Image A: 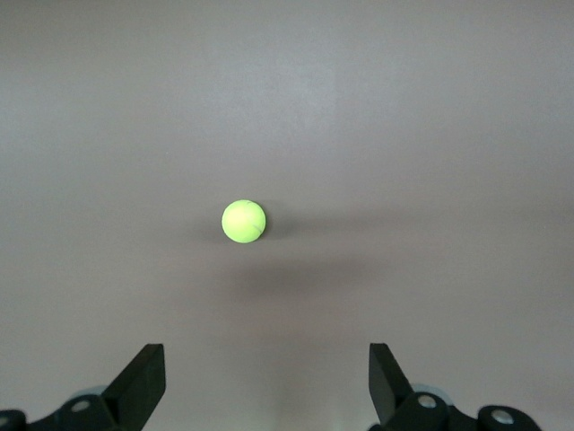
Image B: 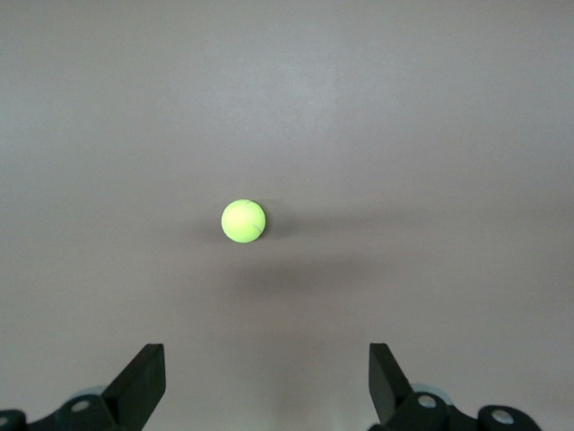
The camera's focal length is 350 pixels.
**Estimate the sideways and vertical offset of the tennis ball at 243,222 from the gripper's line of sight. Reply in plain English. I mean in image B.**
The move is 2.3 inches left and 1.1 inches up.

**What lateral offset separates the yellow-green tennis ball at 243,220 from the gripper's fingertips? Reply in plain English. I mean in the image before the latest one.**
For the yellow-green tennis ball at 243,220: 2.3 inches left.

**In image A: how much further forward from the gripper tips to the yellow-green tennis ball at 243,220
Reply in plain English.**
Approx. 13.5 inches.

